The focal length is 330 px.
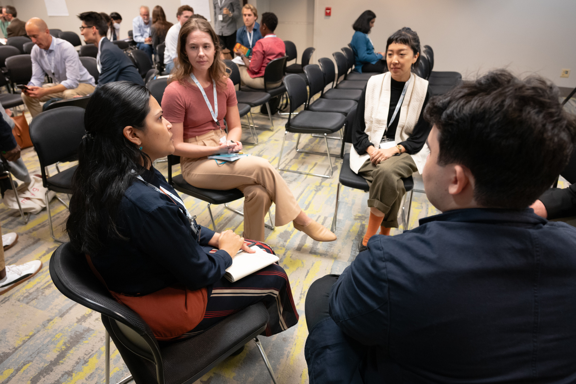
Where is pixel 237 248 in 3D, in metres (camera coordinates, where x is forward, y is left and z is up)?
(1.39, 0.21, -0.24)

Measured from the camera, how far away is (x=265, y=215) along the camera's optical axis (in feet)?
6.82

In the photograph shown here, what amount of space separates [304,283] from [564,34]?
690 cm

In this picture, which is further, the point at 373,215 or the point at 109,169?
the point at 373,215

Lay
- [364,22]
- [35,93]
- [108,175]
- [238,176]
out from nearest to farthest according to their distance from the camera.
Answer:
1. [108,175]
2. [238,176]
3. [35,93]
4. [364,22]

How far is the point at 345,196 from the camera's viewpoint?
2.98 metres

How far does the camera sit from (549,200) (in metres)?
1.75

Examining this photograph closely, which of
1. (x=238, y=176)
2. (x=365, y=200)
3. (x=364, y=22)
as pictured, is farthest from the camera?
(x=364, y=22)

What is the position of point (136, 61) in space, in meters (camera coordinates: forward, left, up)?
(5.11, 2.35, 2.02)

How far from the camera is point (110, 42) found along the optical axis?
3352 mm

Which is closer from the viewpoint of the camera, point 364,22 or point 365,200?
point 365,200

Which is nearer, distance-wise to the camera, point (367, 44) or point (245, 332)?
point (245, 332)

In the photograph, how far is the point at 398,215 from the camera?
2727 mm

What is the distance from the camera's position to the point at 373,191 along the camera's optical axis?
2.05 m

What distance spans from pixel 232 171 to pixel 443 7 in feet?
20.9

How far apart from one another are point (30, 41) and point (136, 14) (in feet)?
10.4

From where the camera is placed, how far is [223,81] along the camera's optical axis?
2168 mm

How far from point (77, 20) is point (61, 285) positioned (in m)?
11.4

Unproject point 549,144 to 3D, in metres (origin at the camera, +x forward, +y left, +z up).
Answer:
(0.60, -0.48, 0.09)

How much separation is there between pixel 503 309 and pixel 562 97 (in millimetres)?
483

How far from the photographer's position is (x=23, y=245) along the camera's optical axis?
238 centimetres

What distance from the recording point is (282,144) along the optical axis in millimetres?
3391

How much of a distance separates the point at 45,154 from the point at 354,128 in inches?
82.4
